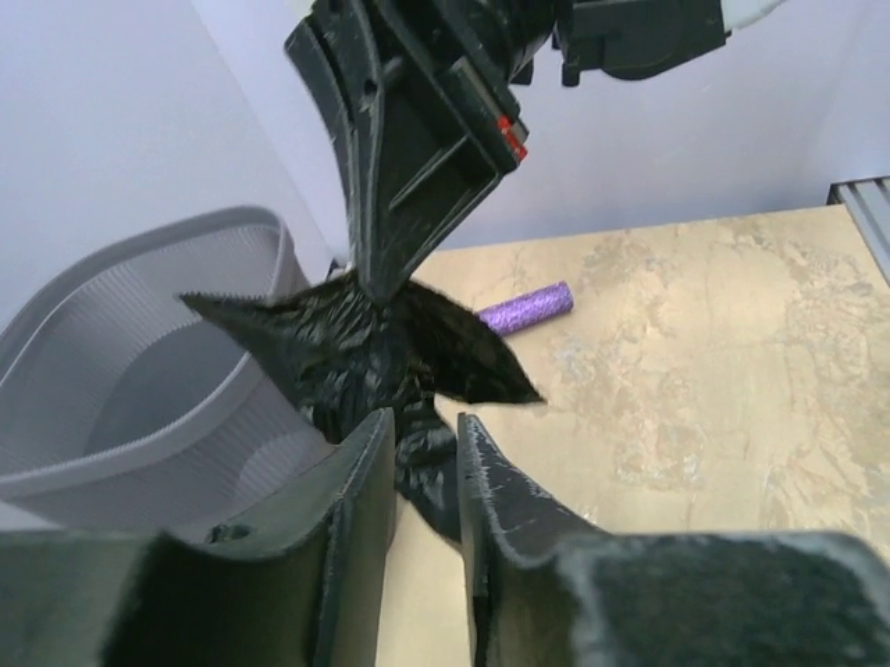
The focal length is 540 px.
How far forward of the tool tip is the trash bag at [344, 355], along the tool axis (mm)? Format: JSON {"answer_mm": 62}
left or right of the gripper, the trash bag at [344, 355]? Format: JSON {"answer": "left"}
